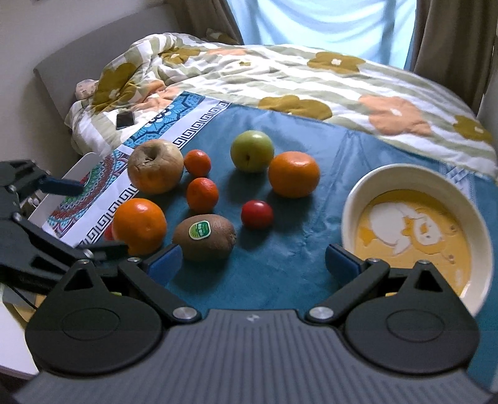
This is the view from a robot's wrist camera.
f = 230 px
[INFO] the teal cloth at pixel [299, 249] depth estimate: 0.225 m
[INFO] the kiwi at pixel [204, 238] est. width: 0.044 m
